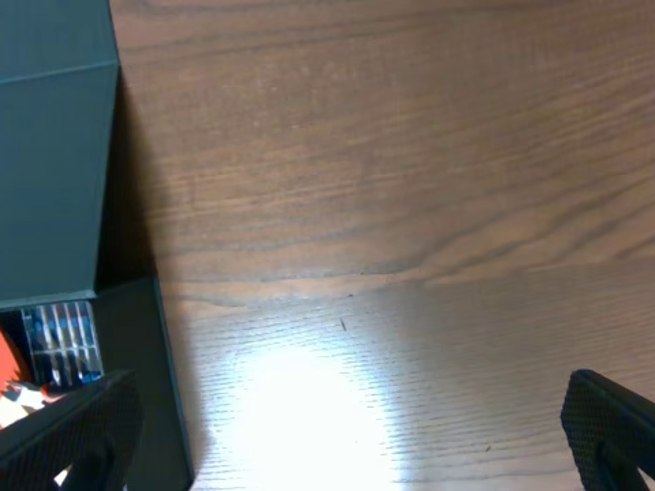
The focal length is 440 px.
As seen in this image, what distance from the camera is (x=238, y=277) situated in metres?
0.355

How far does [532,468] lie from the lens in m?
0.344

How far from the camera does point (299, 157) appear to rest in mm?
339

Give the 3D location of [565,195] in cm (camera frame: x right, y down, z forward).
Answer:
(17.7, -3.7, 31.9)

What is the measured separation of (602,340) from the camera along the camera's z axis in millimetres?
327

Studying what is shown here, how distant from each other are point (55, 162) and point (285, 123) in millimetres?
168

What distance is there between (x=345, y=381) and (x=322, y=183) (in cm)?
15.8

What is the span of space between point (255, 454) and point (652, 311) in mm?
334

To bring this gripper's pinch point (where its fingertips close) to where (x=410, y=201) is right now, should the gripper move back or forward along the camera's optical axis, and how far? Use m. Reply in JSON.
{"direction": "forward", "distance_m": 0.238}

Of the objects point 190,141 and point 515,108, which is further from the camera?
point 190,141

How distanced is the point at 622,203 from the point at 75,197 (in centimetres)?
39.0

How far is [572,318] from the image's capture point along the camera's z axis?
32.8cm

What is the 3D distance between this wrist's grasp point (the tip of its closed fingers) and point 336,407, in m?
0.280

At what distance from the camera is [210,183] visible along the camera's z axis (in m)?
0.349

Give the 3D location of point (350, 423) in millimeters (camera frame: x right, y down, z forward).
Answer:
(19, 144, 358)

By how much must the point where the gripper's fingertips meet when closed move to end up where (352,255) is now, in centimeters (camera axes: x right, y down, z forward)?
(1.5, -2.7, 24.8)

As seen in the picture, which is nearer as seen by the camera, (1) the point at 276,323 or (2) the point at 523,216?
(2) the point at 523,216

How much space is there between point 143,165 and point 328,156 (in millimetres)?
145

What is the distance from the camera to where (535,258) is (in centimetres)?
32.7

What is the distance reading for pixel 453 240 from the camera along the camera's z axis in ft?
1.091

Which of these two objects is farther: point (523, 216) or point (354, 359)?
point (354, 359)

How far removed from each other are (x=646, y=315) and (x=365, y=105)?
0.266 meters

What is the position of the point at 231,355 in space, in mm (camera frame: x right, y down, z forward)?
(-77, 89, 363)

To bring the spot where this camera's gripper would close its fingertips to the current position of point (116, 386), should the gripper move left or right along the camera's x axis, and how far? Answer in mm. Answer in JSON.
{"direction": "left", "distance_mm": 45}

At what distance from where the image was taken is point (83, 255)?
29.0cm
